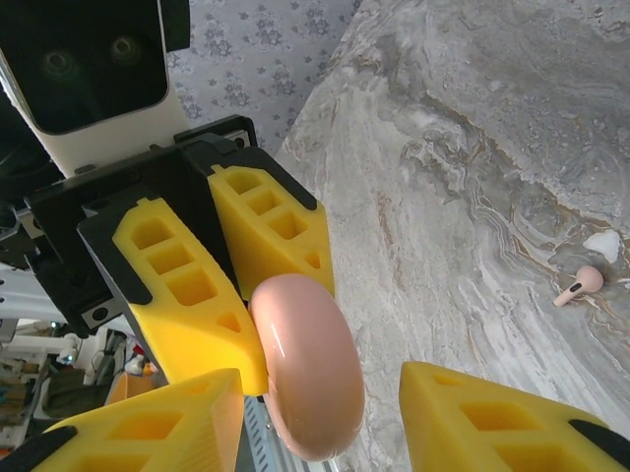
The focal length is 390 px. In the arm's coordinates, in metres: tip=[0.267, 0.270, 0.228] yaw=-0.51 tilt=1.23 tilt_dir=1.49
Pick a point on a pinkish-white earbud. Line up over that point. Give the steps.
Pinkish-white earbud: pixel (589, 279)
Going straight down, the gripper lands at: (320, 381)
Offset right in the picture ≈ 0.019 m
Offset up in the picture ≈ 0.082 m
Picture right, in the arm's axes = (cos(yaw), sin(yaw)) = (cos(-0.51), sin(-0.51)) = (0.873, -0.488)
Picture up, in the arm's axes = (-sin(yaw), cos(yaw)) = (0.488, 0.873)
Move = offset right * picture right + offset up * picture up = 0.019 * (0.873, -0.488) + 0.082 * (0.488, 0.873) = (0.057, 0.062) m
Goal = tip + move = (0.267, 0.270) + (0.057, 0.062) = (0.324, 0.332) m
Length of the move = sqrt(0.057^2 + 0.062^2) = 0.084 m
Lined up before moving (within 0.02 m)? 0.084 >= 0.02, so no
